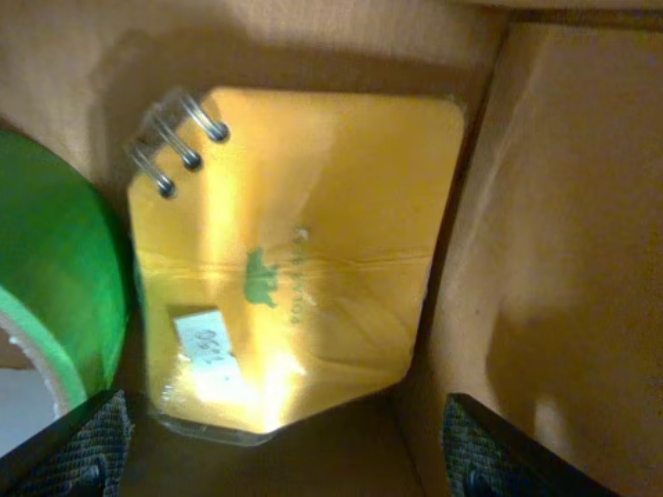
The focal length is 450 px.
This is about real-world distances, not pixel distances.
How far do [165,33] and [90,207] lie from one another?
46 millimetres

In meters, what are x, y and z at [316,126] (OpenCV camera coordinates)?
(-0.003, -0.027, 0.100)

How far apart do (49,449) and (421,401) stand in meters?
0.108

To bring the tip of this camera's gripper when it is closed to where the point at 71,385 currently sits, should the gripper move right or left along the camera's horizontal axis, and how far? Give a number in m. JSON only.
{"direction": "left", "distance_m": 0.041}

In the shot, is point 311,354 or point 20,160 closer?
point 20,160

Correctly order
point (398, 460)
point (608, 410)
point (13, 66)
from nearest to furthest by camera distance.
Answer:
1. point (608, 410)
2. point (13, 66)
3. point (398, 460)

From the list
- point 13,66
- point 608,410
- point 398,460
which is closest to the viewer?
point 608,410

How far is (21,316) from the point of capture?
0.238 ft

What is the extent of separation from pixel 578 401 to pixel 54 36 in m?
0.133

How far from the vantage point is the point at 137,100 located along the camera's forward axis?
4.21 inches

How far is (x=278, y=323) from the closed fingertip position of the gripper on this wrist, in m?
0.023

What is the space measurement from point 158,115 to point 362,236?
58 millimetres

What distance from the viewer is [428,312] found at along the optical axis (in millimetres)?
143

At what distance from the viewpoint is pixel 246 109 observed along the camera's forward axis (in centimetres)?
9.5

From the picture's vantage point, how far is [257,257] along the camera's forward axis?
4.11 inches

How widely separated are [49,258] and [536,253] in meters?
0.098

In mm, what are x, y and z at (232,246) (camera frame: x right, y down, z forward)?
(-23, 0, 102)

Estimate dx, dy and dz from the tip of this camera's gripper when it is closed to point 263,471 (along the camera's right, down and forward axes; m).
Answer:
(-0.012, 0.036, 0.045)

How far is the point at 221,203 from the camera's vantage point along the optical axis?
99 millimetres

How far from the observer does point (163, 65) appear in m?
0.104

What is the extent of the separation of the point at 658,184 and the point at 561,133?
0.024 m

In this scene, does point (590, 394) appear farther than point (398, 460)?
No

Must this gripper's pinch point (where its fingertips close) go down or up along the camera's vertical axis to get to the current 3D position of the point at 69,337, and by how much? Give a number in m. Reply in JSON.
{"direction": "up", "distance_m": 0.017}

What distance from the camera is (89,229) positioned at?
0.326ft

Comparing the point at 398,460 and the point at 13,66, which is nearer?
the point at 13,66

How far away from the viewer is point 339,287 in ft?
0.377

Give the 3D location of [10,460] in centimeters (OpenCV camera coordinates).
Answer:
(-4.6, 3.0, 5.9)
